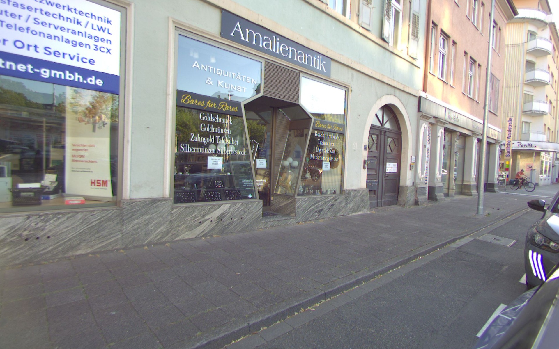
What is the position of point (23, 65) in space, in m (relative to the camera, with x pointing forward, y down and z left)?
(3.40, -1.20, 2.96)

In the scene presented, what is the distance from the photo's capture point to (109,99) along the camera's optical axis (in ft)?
13.7

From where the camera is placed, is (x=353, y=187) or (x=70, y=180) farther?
(x=353, y=187)

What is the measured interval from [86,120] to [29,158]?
4843mm

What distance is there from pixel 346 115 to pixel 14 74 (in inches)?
255

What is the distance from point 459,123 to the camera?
13.2 m

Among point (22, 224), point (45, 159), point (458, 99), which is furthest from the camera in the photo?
point (458, 99)

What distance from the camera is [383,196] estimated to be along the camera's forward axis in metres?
9.47

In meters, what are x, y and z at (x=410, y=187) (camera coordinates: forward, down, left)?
(10.02, 0.55, -4.69)

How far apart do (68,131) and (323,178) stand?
5.94m

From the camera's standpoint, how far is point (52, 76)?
140 inches

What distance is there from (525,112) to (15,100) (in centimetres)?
4077

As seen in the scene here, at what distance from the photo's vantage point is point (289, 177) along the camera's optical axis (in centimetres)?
762

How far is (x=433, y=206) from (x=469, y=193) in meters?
6.69

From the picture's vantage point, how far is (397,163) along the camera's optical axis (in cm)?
1011

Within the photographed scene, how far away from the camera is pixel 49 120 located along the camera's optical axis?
16.2 feet

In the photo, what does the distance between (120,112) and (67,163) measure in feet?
4.12

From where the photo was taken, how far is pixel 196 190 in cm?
501

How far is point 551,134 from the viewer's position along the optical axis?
115 ft

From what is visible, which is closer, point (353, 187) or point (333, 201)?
point (333, 201)

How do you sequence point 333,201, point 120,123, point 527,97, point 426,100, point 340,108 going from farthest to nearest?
point 527,97
point 426,100
point 340,108
point 333,201
point 120,123

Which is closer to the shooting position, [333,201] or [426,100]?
[333,201]

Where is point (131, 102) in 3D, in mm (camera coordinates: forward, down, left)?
(4144, -944, 2072)
